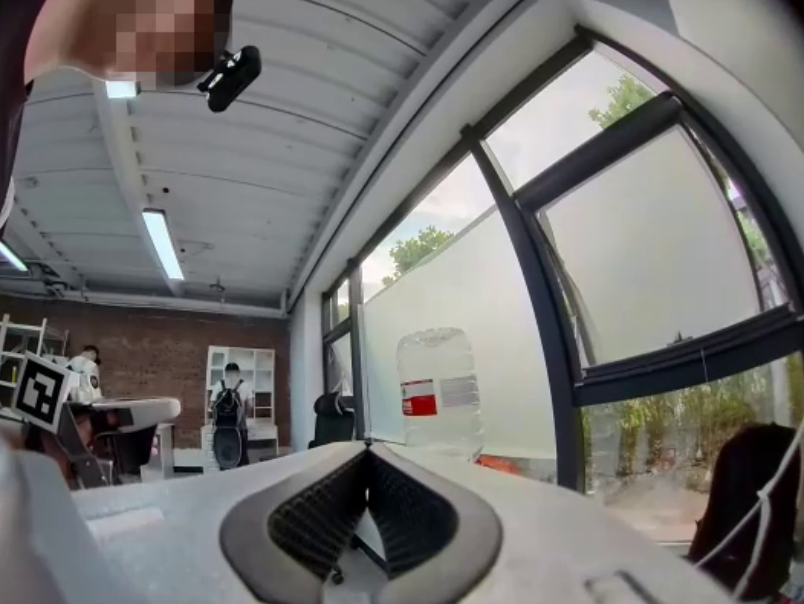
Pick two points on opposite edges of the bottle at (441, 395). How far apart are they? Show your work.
True span: about 21.4 cm
Edges: (402, 400), (477, 392)
Span in pixels = sqrt((477 - 402)^2 + (400 - 392)^2) = 75 px
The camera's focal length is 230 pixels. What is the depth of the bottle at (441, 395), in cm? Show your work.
Depth = focal length * true span / span in pixels = 230 * 21.4 / 75 = 65.6 cm
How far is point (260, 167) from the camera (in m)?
1.521
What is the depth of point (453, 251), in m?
1.295
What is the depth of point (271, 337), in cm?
371.3
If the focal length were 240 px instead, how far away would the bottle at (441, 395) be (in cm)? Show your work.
Depth = focal length * true span / span in pixels = 240 * 21.4 / 75 = 68.5 cm
